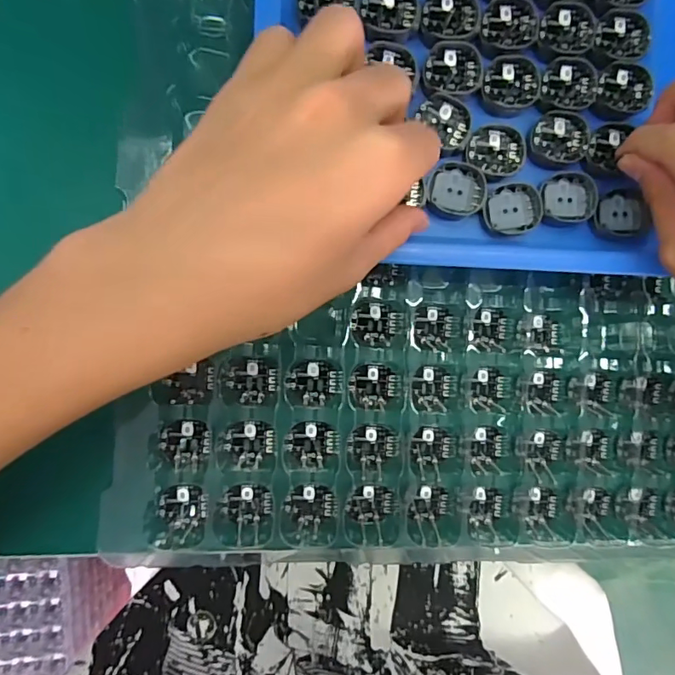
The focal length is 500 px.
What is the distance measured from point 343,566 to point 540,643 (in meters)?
0.143

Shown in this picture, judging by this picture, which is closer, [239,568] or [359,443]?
[359,443]

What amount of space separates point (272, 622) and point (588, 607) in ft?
0.771

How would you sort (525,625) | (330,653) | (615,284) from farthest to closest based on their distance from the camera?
(525,625)
(330,653)
(615,284)

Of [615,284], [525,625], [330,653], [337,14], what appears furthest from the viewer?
[525,625]

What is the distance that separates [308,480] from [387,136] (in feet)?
0.566

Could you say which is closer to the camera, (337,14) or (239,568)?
(337,14)

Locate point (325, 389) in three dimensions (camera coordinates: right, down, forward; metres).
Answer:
(-0.006, 0.028, 0.270)

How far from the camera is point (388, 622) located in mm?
331

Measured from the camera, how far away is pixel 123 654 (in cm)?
24.7

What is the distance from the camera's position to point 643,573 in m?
1.094

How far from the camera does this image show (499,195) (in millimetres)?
243

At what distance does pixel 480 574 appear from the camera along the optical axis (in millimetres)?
349

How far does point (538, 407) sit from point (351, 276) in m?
0.157

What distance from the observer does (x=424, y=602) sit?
0.342 m

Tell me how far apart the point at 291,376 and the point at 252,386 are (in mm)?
21

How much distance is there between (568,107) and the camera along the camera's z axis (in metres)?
0.240

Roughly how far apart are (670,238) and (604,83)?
0.093m

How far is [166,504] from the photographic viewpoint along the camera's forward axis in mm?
260

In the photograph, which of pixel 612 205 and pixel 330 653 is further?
pixel 330 653

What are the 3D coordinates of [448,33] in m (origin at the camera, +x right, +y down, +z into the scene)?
(0.054, -0.147, 0.236)

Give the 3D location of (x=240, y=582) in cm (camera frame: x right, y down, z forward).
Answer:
(-5.8, 15.0, 31.6)

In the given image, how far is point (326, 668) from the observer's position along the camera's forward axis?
0.295 m
